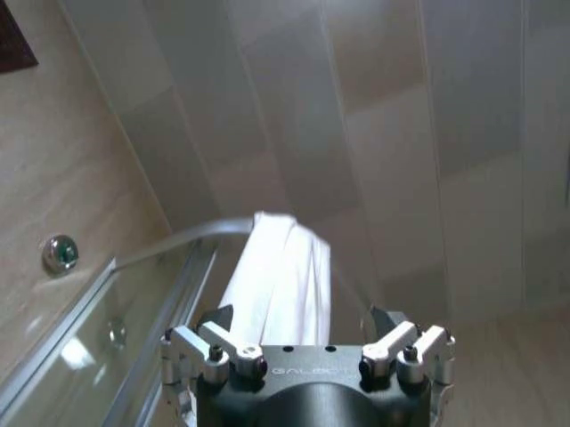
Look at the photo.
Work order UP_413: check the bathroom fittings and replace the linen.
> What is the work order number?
The work order number is UP_413.
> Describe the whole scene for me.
A gripper points toward a white cloth draped over a metal rail on a glass-panelled enclosure, which looks like a shower. Behind it are beige and grey panelled surfaces, and a round shiny metal fitting is on the wall to the left.
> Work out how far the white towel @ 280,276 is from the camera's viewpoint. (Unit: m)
0.66 metres
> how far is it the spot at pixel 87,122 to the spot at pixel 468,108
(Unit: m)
1.38 metres
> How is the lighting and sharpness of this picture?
Dim and slightly blurry
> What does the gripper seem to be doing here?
It seems to be handling a white cloth hanging over a metal rail, either placing it or taking it down.
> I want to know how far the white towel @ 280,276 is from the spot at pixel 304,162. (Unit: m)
0.58 metres
